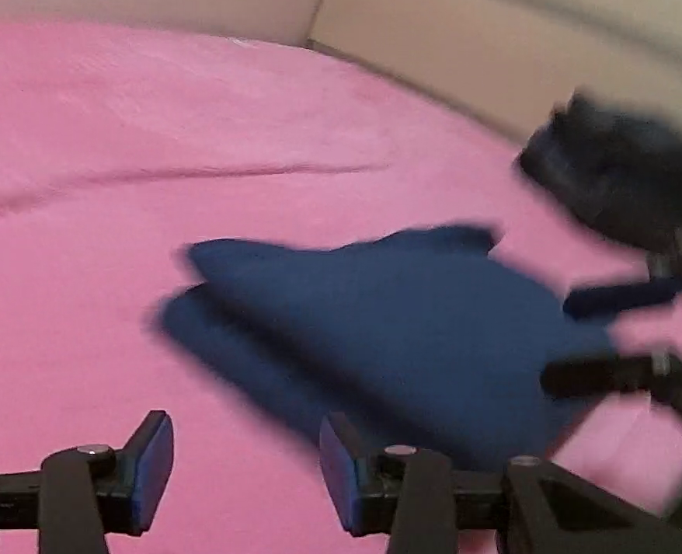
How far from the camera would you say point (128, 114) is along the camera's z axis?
616mm

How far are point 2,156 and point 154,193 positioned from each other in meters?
0.145

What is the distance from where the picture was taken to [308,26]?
166.5cm

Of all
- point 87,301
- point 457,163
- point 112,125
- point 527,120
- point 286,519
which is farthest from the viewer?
point 527,120

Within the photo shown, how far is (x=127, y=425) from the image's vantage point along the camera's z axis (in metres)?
0.251

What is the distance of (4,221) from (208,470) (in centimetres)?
25.1

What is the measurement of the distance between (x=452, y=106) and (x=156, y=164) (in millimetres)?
1037

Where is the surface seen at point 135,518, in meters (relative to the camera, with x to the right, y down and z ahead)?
(-0.035, 0.043, 0.092)

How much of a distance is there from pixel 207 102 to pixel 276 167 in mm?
218

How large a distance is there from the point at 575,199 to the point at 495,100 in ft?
1.960

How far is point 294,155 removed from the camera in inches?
25.44

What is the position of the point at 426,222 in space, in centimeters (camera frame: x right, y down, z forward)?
(9.0, -5.7, 60.6)

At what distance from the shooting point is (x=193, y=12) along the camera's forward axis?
137.2 cm

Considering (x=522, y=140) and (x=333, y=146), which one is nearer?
(x=333, y=146)

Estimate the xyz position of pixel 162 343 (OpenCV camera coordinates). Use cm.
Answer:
(-9.9, 3.7, 31.0)

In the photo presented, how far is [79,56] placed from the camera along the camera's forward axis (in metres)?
0.805

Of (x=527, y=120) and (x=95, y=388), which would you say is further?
(x=527, y=120)

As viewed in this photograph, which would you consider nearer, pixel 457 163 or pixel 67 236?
pixel 67 236

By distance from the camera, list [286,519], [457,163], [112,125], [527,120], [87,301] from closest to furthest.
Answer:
1. [286,519]
2. [87,301]
3. [112,125]
4. [457,163]
5. [527,120]

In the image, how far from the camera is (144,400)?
269 millimetres

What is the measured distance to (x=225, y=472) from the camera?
0.247 meters

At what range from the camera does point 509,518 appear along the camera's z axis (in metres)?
0.087

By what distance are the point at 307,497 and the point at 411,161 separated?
61.3 cm
